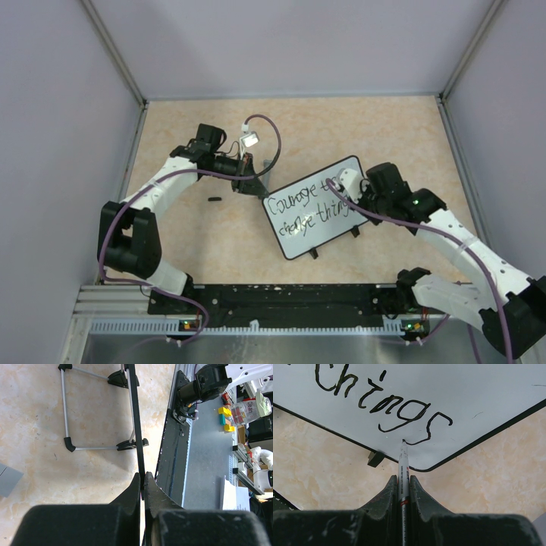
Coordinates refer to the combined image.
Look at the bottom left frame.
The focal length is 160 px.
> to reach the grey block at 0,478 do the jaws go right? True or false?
false
